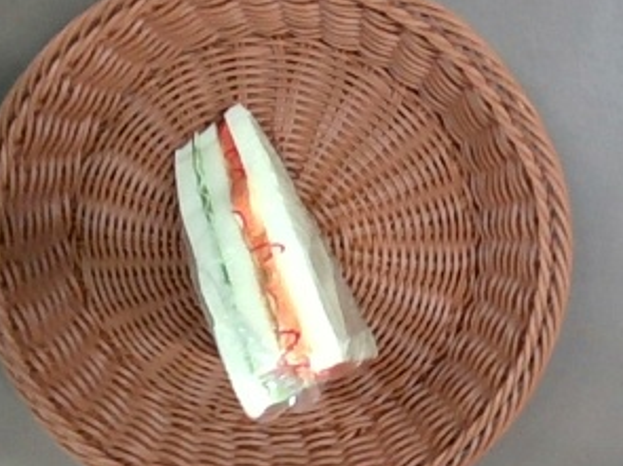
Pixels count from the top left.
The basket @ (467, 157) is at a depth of 423 mm.
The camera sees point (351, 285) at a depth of 437 mm.
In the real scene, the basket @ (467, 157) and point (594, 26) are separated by 93 mm, point to point.
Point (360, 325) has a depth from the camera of 401 mm.
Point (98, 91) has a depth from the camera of 413 mm.
